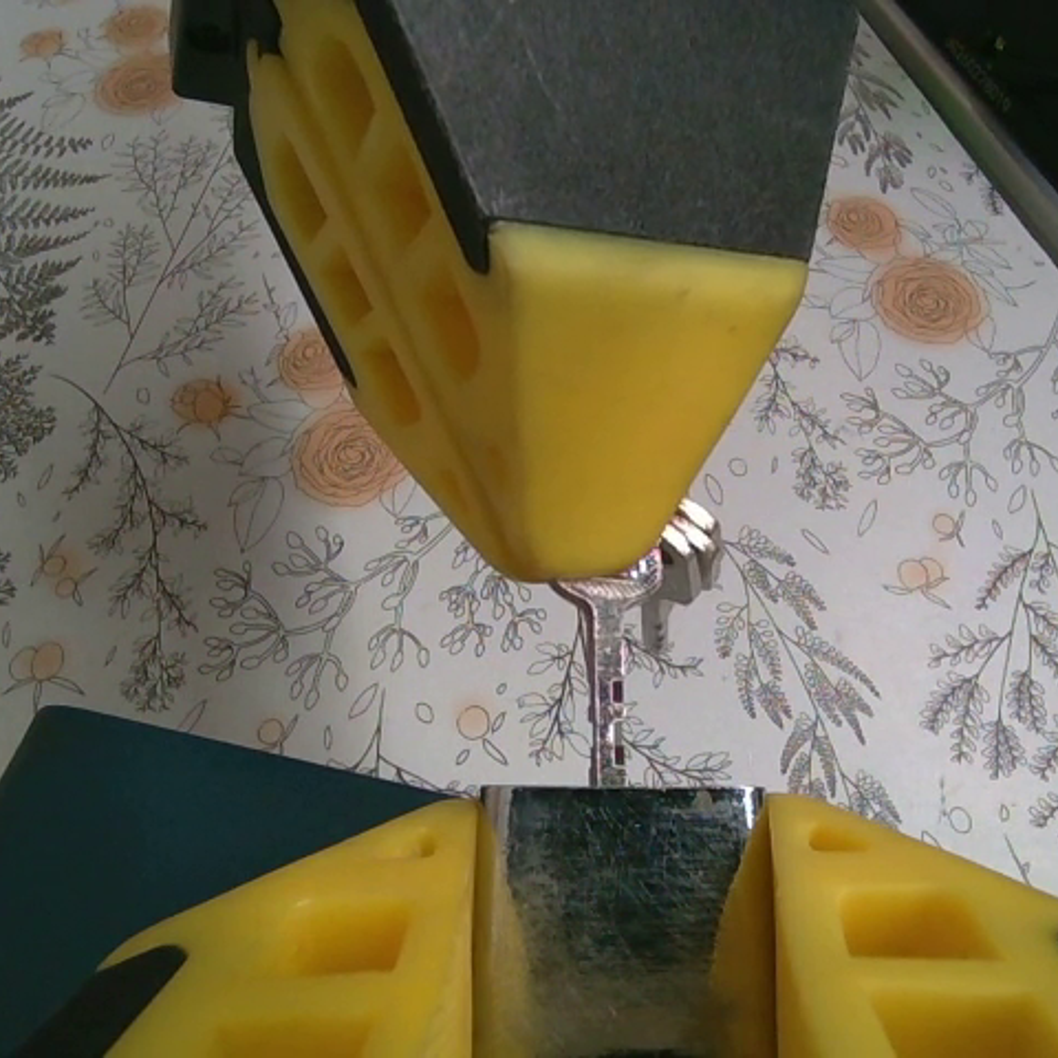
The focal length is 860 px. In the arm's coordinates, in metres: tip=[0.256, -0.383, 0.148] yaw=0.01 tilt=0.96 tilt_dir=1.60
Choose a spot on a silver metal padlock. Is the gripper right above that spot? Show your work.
Silver metal padlock: at (609, 882)
Going straight down, the gripper lands at: (621, 844)
Offset right in the image ≈ -0.001 m
Offset up in the image ≈ -0.006 m
Image right, in the arm's axes = (cos(yaw), sin(yaw)) = (cos(0.01), sin(0.01)) = (1.000, 0.010)
Image up, in the arm's axes = (-sin(yaw), cos(yaw)) = (-0.010, 1.000)
Move = offset right · image right + offset up · image up = -0.001 · (1.000, 0.010) + (-0.006) · (-0.010, 1.000) = (-0.001, -0.006) m
Goal = tip + move = (0.256, -0.383) + (-0.001, -0.006) = (0.255, -0.389) m
Length of the move = √((-0.001)² + (-0.006)²) = 0.006 m
Lined up (within 0.02 m)? 0.006 < 0.02, so yes
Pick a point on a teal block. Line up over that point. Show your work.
Teal block: at (135, 849)
Going straight down, the gripper lands at: (621, 844)
Offset right in the image ≈ -0.056 m
Offset up in the image ≈ 0.000 m
Image right, in the arm's axes = (cos(yaw), sin(yaw)) = (cos(0.01), sin(0.01)) = (1.000, 0.010)
Image up, in the arm's axes = (-sin(yaw), cos(yaw)) = (-0.010, 1.000)
Move = offset right · image right + offset up · image up = -0.056 · (1.000, 0.010) + 0.000 · (-0.010, 1.000) = (-0.056, -0.001) m
Goal = tip + move = (0.256, -0.383) + (-0.056, -0.001) = (0.200, -0.384) m
Length of the move = √((-0.056)² + (-0.001)²) = 0.056 m
Lined up before the move (within 0.02 m)? 0.056 ≥ 0.02, so no
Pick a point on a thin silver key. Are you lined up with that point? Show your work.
Thin silver key: at (602, 673)
Going straight down, the gripper lands at: (621, 844)
Offset right in the image ≈ -0.002 m
Offset up in the image ≈ 0.017 m
Image right, in the arm's axes = (cos(yaw), sin(yaw)) = (cos(0.01), sin(0.01)) = (1.000, 0.010)
Image up, in the arm's axes = (-sin(yaw), cos(yaw)) = (-0.010, 1.000)
Move = offset right · image right + offset up · image up = -0.002 · (1.000, 0.010) + 0.017 · (-0.010, 1.000) = (-0.002, 0.017) m
Goal = tip + move = (0.256, -0.383) + (-0.002, 0.017) = (0.254, -0.366) m
Length of the move = √((-0.002)² + 0.017²) = 0.017 m
Lined up (within 0.02 m)? 0.017 < 0.02, so yes
